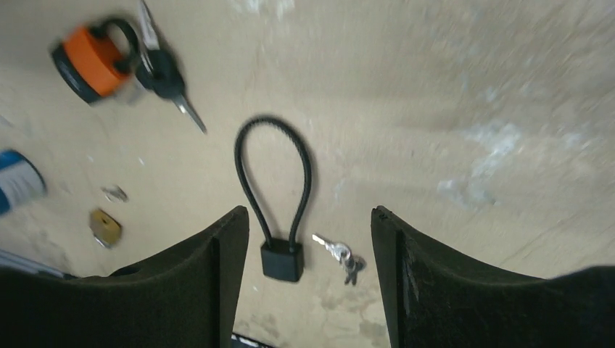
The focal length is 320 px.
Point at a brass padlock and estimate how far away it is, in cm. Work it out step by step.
Position in the image: (105, 228)
Opposite edges: (90, 216), (118, 241)
Apparent span = √((118 - 90)² + (241 - 216)²) = 38 px
Real span ≈ 4.1 cm
Distance = focal length × real span / apparent span = 320 × 4.1 / 38 = 34.5 cm
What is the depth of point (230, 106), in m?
0.221
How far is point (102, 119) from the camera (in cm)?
27.8
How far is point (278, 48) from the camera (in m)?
0.188
